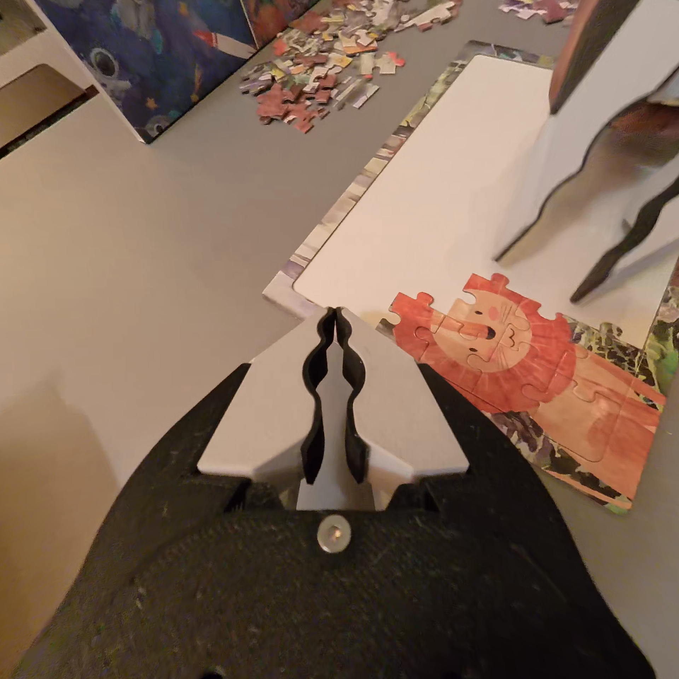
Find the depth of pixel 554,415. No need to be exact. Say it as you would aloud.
fourteen centimetres
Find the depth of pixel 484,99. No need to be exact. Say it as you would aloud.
twenty-three centimetres
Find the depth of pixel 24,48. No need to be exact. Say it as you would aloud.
thirty-three centimetres
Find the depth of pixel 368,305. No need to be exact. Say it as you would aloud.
eighteen centimetres
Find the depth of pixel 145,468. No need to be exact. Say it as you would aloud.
six centimetres
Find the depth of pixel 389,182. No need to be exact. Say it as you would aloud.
twenty-one centimetres
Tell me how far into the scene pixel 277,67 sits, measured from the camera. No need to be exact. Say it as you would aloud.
twenty-six centimetres
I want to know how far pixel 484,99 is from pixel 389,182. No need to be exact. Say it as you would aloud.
eleven centimetres
